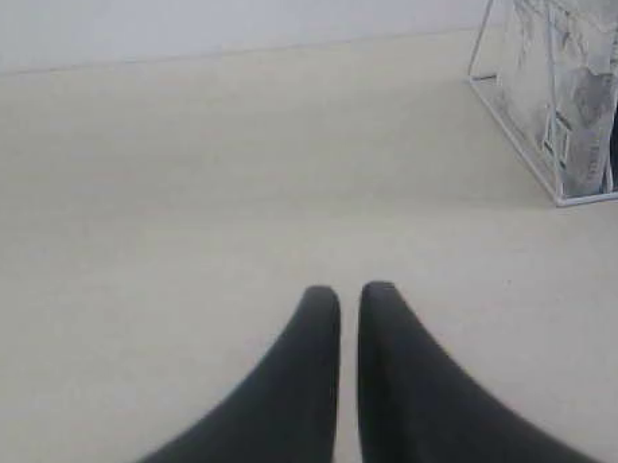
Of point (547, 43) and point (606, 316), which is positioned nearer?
point (606, 316)

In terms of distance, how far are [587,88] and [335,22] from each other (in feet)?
1.000

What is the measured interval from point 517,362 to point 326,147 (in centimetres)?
23.9

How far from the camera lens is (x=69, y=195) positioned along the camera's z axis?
1.620ft

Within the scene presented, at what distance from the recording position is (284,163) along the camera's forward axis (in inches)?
19.61

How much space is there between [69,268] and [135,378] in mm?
111

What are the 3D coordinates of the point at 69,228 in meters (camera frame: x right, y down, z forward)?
(-0.162, -0.003, 0.465)

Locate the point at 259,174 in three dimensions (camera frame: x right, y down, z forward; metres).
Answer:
(-0.037, -0.042, 0.491)

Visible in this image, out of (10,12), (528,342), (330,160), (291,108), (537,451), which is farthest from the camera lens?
(10,12)

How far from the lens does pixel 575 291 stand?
0.369m

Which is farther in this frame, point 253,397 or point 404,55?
point 404,55

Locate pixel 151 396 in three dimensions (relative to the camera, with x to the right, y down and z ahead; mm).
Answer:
(-78, 82, 344)

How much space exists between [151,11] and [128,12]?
0.070 ft

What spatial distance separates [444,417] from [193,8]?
2.022ft

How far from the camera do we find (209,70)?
634mm

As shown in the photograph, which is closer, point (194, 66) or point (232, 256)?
point (232, 256)

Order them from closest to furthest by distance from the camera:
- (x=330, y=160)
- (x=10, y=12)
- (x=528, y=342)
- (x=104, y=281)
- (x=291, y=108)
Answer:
(x=528, y=342) → (x=104, y=281) → (x=330, y=160) → (x=291, y=108) → (x=10, y=12)

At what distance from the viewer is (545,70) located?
0.442m

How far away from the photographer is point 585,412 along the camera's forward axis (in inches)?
12.04

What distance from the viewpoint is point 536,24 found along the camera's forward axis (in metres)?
0.453

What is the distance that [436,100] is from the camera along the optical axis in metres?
0.554

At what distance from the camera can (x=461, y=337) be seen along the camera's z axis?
13.81 inches

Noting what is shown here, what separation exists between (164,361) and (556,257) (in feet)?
0.761
